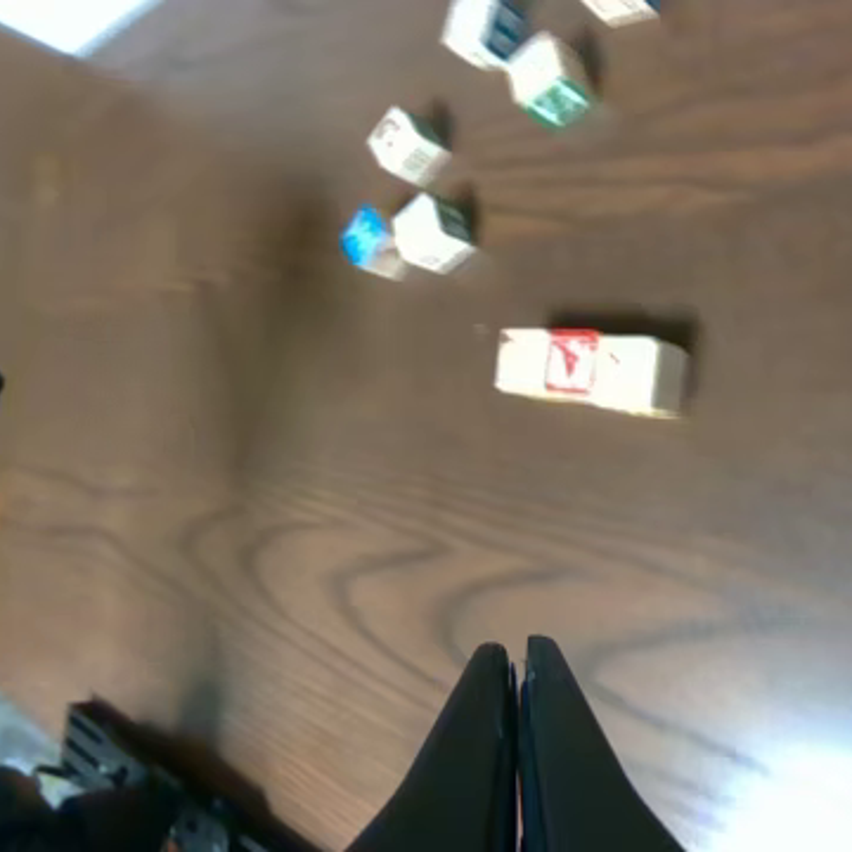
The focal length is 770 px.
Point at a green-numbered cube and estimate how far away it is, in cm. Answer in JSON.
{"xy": [547, 79], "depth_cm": 38.7}
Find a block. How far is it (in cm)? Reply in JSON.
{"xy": [564, 365], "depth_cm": 36.0}
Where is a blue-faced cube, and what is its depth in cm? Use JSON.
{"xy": [370, 247], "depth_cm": 46.8}
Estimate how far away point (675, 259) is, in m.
0.362
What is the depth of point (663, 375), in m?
0.335
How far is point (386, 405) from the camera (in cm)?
48.6
